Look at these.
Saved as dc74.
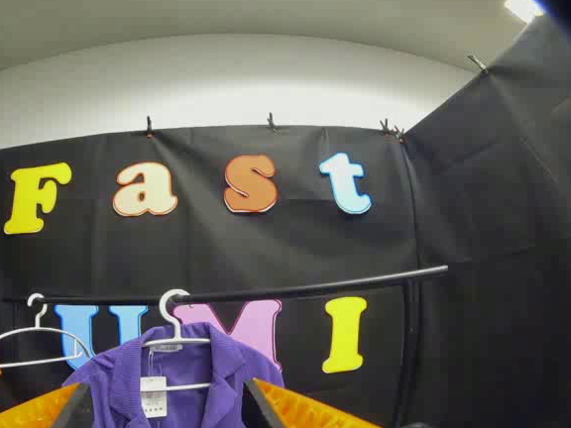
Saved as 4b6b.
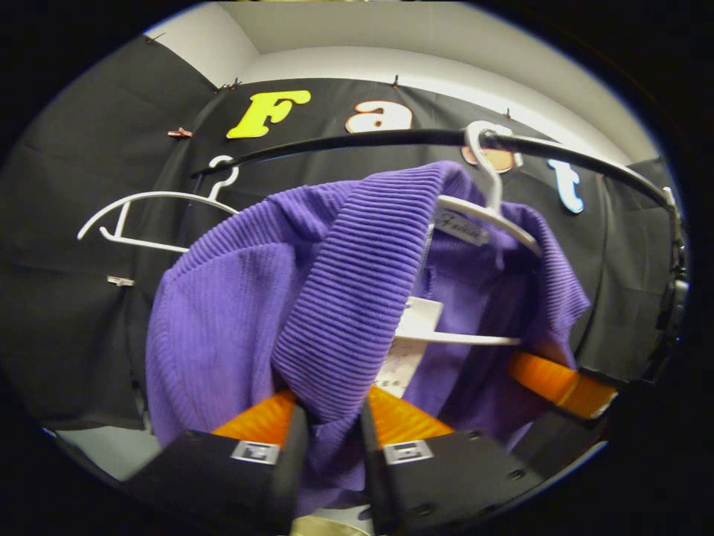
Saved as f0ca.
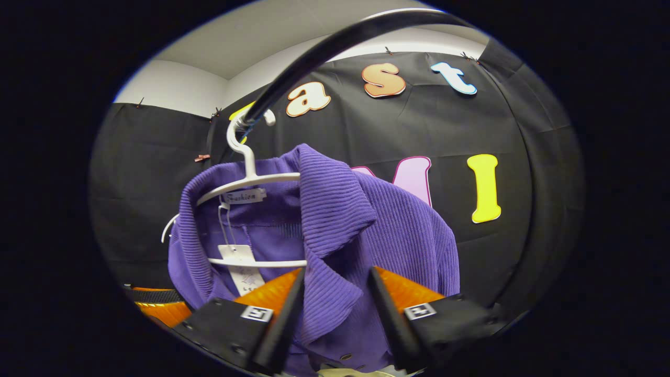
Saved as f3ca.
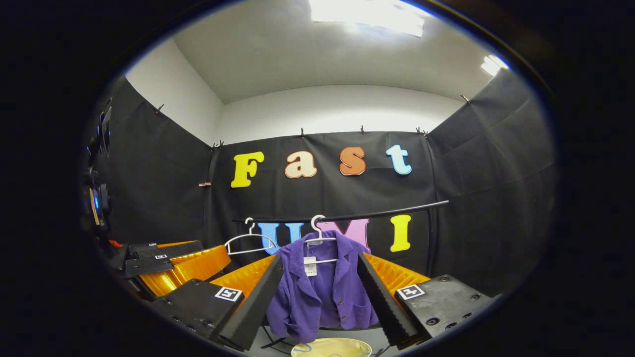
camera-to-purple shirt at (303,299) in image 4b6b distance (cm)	10.3
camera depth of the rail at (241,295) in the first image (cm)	44.4
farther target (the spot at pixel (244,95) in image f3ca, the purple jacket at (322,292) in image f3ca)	spot at pixel (244,95) in image f3ca
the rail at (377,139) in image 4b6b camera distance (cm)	18.9
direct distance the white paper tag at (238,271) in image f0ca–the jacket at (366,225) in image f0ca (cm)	16.2
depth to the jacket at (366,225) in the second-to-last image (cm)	11.8
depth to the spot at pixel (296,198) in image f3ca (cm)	105.9
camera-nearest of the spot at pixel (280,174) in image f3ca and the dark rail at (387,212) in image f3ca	dark rail at (387,212) in image f3ca
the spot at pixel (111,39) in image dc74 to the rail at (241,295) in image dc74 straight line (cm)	245.3
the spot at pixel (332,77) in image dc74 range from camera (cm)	215.3
